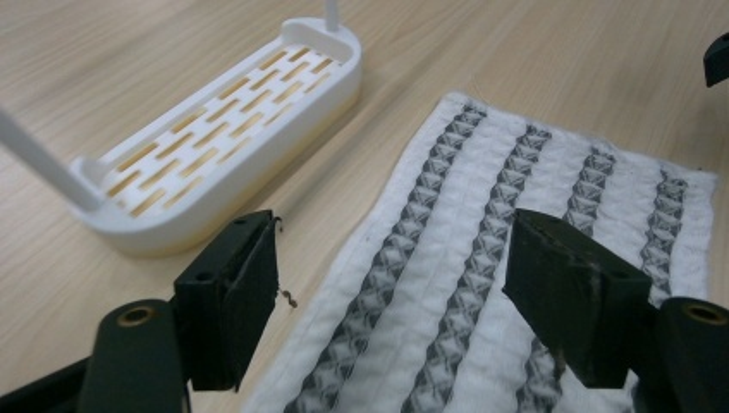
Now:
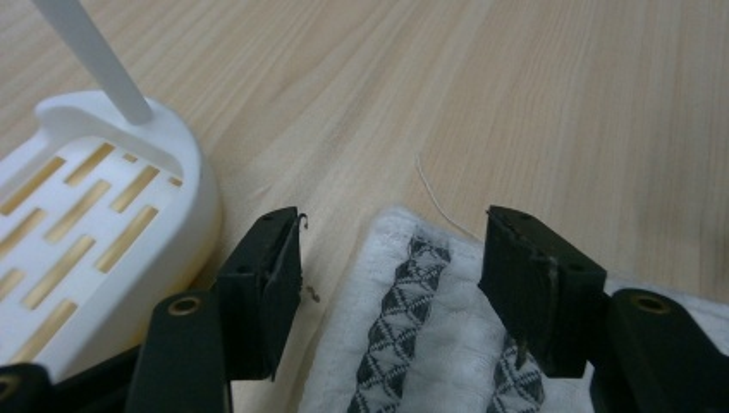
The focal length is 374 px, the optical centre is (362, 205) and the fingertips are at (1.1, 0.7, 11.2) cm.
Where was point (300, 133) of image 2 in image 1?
[405, 59]
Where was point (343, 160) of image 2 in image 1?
[429, 73]
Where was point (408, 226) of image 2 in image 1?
[464, 99]
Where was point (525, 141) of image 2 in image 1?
[543, 74]
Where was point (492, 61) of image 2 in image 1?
[528, 33]
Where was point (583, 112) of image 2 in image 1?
[586, 64]
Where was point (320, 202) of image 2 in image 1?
[414, 89]
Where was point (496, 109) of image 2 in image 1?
[526, 57]
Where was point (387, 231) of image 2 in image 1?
[452, 100]
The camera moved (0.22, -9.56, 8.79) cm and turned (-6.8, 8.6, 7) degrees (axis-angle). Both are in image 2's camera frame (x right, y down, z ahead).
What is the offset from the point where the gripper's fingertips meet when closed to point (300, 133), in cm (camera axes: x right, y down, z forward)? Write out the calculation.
In image 1: (405, 59)
Lens distortion: small
Without the rotation = (405, 59) rotated by (6.8, -8.6, -7) degrees = (328, 5)
Disparity in y = 5 − 133 = -128 px
Pixels from centre = 5 − 205 = -200 px
Depth = (focal length × move down − pixels from centre × move ahead) / disparity = (374 × (-9.56) − (-200) × 8.79) / (-128) = (-3575.44 − (-1758)) / (-128) = -1817.44 / (-128) = 14.2 cm
Right of the camera = (x − centre x) × depth / focal length = (300 − 362) × 14.2 / 374 = -2.4 cm
Down from the camera = (y − centre y) × depth / focal length = (133 − 205) × 14.2 / 374 = -2.7 cm
Offset = (right, down, depth) − fingertips = (-2.4, -2.7, 14.2) − (1.1, 0.7, 11.2) = (-3.5, -3.4, 3.0) cm
Between the fingers? no
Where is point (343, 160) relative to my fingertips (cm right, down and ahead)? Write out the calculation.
In image 1: (429, 73)
Lens distortion: small
Without the rotation = (429, 73) rotated by (6.8, -8.6, -7) degrees = (354, 19)
Disparity in y = 19 − 160 = -141 px
Pixels from centre = 19 − 205 = -186 px
Depth = (focal length × move down − pixels from centre × move ahead) / disparity = (374 × (-9.56) − (-186) × 8.79) / (-141) = (-3575.44 − (-1634.94)) / (-141) = -1940.5 / (-141) = 13.8 cm
Right of the camera = (x − centre x) × depth / focal length = (343 − 362) × 13.8 / 374 = -0.7 cm
Down from the camera = (y − centre y) × depth / focal length = (160 − 205) × 13.8 / 374 = -1.7 cm
Offset = (right, down, depth) − fingertips = (-0.7, -1.7, 13.8) − (1.1, 0.7, 11.2) = (-1.8, -2.4, 2.6) cm
Between the fingers? no
